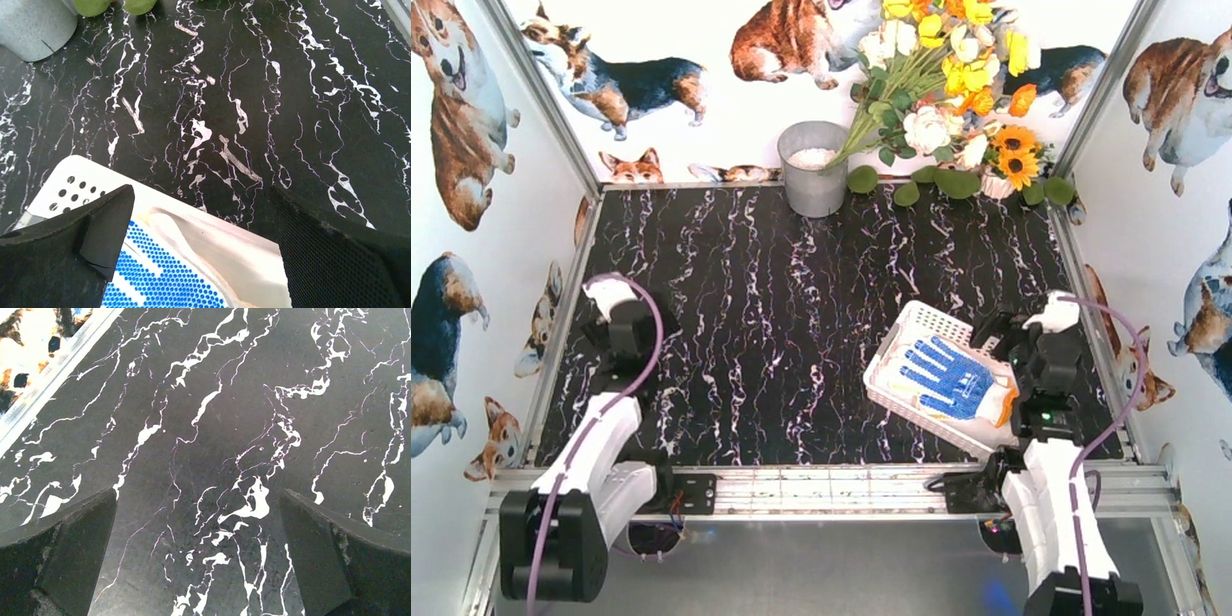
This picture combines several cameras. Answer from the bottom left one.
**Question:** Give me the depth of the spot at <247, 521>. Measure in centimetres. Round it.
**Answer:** about 24 centimetres

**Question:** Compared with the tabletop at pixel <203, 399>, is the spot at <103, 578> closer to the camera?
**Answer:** yes

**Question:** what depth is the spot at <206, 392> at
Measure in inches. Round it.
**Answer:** about 11 inches

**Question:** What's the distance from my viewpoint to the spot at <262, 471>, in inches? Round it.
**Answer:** about 10 inches

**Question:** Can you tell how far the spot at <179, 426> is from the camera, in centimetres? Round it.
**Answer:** about 27 centimetres

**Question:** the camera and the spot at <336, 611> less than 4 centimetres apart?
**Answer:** no

